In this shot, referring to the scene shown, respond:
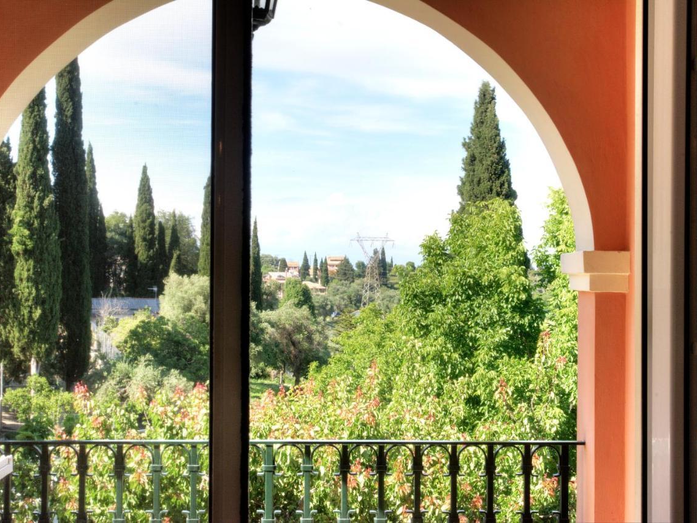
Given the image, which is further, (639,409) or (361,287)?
(361,287)

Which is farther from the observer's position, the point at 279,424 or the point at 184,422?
the point at 279,424

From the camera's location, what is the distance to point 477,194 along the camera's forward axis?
8676 millimetres

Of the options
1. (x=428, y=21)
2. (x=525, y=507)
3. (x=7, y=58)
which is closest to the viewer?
(x=7, y=58)

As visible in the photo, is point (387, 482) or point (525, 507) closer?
point (525, 507)

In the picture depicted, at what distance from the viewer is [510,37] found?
5.97 ft

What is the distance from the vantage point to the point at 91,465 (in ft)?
2.95

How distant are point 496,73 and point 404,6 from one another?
0.36 m

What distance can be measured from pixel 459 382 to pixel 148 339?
744 cm

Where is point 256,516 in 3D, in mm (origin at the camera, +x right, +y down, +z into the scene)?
(-588, 1629, 3761)

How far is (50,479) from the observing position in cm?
89

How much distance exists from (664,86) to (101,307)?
3.38 ft

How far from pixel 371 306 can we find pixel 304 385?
2.48 m

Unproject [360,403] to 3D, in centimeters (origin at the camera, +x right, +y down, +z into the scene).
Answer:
(13, 159, 664)

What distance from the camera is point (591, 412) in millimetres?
1800

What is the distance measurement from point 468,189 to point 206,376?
27.0 ft

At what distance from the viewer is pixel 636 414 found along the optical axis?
1558 millimetres

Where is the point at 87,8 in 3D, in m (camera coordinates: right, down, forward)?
(-0.39, -0.37, 0.87)

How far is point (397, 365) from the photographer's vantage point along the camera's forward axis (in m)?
8.28

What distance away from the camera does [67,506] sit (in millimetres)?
897

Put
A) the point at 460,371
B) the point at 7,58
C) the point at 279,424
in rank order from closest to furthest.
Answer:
the point at 7,58 → the point at 279,424 → the point at 460,371

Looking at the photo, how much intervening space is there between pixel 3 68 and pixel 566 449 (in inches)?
87.9

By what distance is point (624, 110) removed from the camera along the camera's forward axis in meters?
1.69
